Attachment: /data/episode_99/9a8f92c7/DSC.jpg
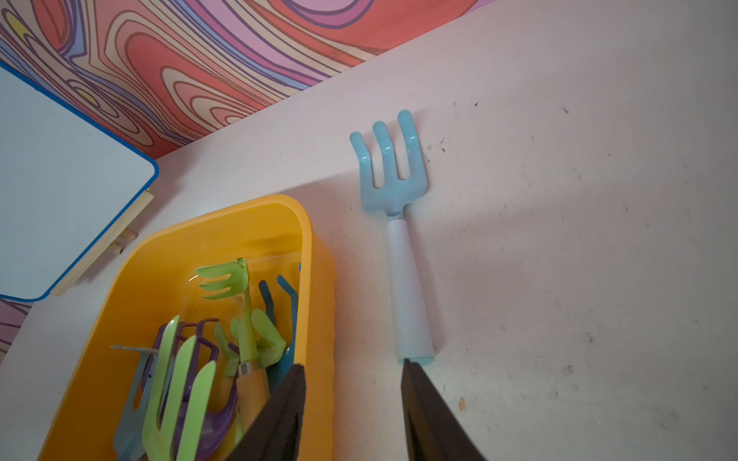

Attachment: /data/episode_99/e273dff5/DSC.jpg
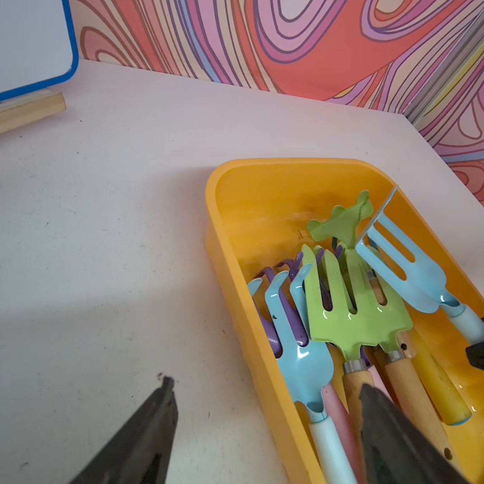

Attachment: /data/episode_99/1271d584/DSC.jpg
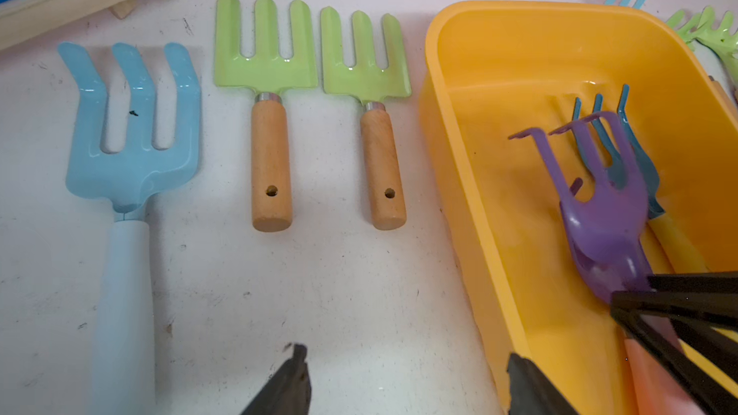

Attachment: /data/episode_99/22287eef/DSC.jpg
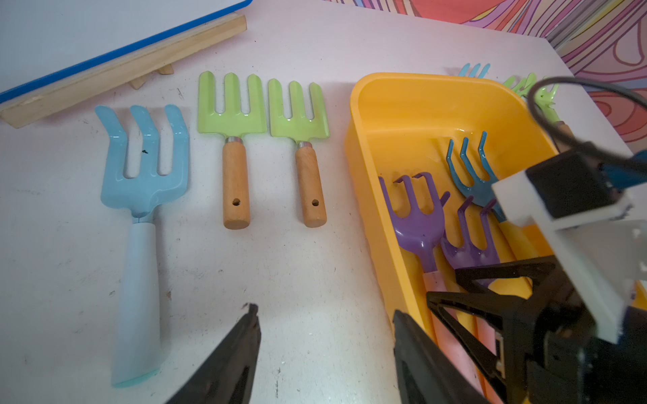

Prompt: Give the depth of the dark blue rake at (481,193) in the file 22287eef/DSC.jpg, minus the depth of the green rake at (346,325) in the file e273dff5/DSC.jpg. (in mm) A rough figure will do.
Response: 48 millimetres

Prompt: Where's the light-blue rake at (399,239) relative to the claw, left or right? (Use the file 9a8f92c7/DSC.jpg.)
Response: Right

